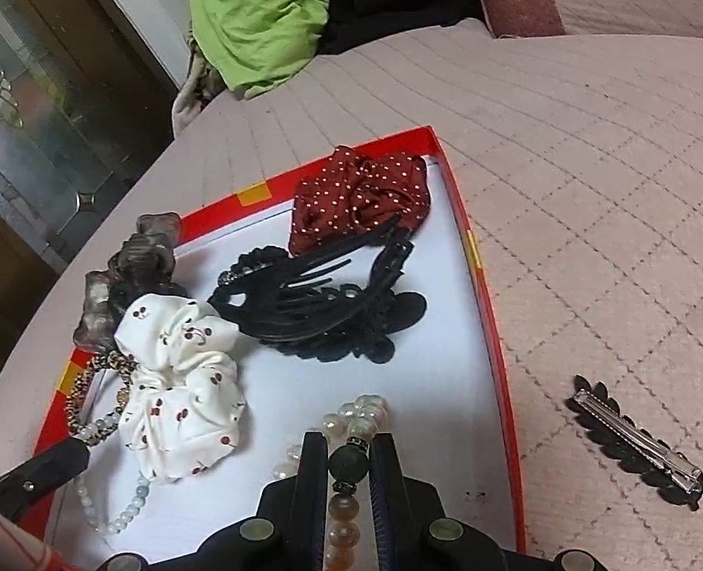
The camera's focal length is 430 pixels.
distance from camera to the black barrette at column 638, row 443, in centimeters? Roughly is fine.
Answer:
11 centimeters
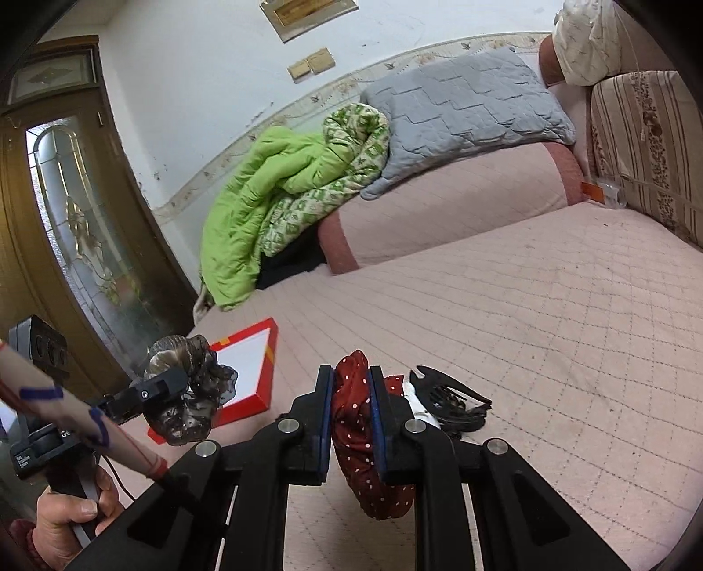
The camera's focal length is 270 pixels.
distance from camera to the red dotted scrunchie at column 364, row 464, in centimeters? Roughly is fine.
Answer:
9 centimeters
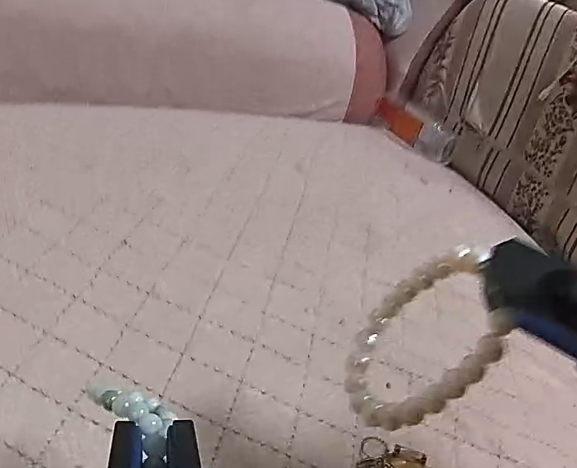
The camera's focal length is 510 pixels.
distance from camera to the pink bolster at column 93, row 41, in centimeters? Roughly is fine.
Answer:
53 centimeters
